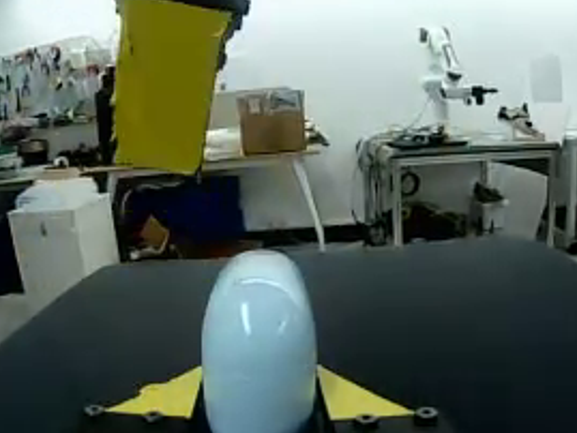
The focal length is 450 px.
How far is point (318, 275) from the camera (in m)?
0.572
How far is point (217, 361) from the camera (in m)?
0.088
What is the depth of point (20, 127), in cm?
313.7
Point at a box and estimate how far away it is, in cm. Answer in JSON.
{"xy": [271, 112], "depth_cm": 238.8}
